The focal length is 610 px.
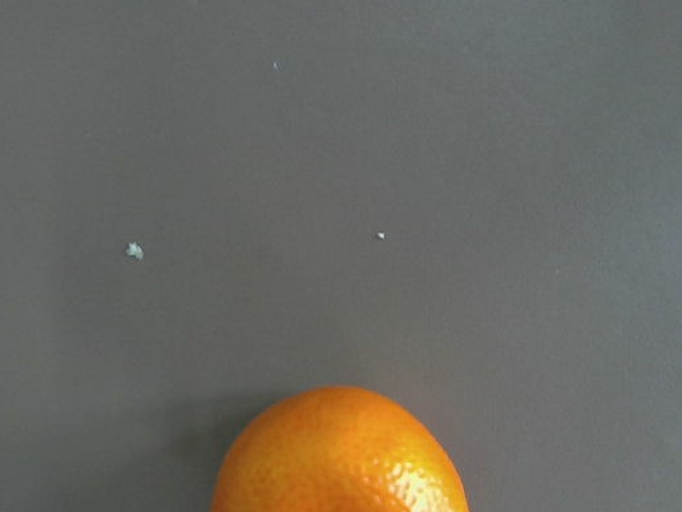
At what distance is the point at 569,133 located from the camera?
0.663ft

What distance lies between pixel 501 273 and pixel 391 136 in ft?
0.188

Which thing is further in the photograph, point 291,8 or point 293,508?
point 291,8

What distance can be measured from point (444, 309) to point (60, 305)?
12.8 cm

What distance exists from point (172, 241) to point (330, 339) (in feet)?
0.204

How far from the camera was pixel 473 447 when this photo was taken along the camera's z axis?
19.9 cm

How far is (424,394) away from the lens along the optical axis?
0.199 m

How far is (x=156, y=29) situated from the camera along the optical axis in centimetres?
20.6

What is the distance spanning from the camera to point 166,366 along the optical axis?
7.95 inches

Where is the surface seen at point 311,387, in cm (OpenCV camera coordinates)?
(-1.0, 4.3, 20.0)

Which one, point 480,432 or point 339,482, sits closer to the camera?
point 339,482

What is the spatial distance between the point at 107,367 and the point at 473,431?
12.2 centimetres

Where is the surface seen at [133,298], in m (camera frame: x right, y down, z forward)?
(-0.069, 0.014, 0.203)

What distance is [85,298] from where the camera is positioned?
0.667ft

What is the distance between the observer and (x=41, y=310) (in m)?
0.203

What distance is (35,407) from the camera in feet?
0.664

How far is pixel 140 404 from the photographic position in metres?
0.201

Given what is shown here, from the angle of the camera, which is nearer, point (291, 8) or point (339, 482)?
point (339, 482)

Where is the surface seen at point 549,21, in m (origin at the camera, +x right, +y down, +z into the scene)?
(0.068, -0.076, 0.203)

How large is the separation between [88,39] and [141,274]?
8.2cm
